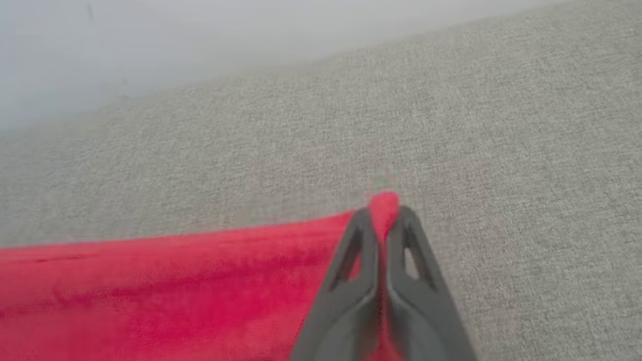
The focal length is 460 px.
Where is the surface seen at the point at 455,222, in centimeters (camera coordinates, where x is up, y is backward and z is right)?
(-1.6, -17.3, 5.2)

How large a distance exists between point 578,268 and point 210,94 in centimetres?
23.3

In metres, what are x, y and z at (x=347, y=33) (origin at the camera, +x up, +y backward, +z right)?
(0.129, -0.411, 0.024)

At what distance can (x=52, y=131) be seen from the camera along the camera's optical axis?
1.032 feet

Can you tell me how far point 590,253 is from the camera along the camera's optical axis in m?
0.148

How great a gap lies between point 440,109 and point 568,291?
11.0 cm

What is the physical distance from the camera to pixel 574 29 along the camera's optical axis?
0.240 metres

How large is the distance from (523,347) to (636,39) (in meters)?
0.185

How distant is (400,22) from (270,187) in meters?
0.249

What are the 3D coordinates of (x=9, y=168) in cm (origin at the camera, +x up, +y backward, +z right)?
(0.6, -29.5, -17.8)

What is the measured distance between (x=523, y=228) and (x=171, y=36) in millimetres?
357

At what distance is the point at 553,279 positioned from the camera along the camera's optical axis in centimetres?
14.6

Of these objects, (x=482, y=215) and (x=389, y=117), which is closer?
(x=482, y=215)

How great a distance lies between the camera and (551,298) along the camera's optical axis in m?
0.142

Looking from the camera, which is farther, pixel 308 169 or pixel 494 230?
pixel 308 169

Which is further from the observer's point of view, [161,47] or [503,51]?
[161,47]

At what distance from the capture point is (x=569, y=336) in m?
0.133

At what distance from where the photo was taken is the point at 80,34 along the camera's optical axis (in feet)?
1.396

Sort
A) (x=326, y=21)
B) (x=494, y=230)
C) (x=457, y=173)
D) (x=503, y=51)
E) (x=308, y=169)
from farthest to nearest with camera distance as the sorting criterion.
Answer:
1. (x=326, y=21)
2. (x=503, y=51)
3. (x=308, y=169)
4. (x=457, y=173)
5. (x=494, y=230)

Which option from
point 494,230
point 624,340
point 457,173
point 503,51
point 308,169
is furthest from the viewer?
point 503,51

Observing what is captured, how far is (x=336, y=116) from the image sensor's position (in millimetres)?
240

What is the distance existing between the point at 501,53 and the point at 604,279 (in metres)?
0.142

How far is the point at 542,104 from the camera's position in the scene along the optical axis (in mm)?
203
